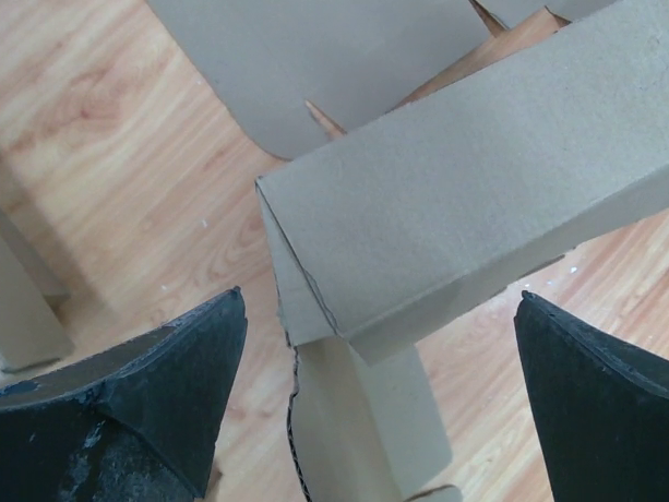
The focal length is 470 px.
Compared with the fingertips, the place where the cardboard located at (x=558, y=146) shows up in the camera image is higher.
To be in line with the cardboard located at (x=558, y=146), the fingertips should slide 6.3 cm to the right.
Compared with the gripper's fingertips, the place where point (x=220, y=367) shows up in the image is lower.
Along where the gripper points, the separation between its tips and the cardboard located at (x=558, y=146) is 5.2 cm.
